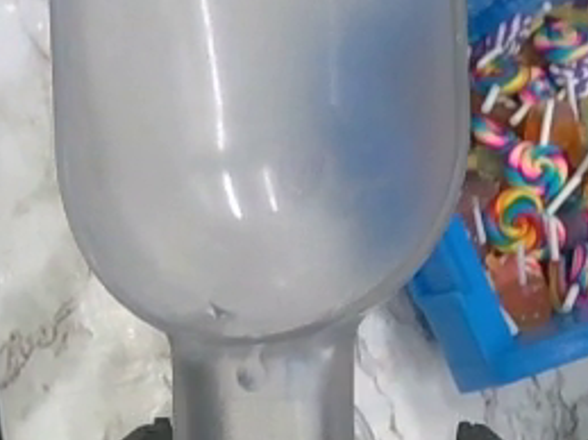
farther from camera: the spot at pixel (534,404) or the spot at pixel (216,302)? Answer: spot at pixel (534,404)
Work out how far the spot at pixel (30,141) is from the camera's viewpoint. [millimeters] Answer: 357
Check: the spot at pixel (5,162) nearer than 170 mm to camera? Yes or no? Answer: no
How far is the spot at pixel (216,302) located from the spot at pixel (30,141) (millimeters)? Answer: 243
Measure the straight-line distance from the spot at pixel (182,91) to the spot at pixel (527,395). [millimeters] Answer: 309
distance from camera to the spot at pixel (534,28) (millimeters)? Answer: 398
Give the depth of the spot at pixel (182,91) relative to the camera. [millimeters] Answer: 137
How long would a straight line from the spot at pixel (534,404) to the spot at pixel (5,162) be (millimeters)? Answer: 251
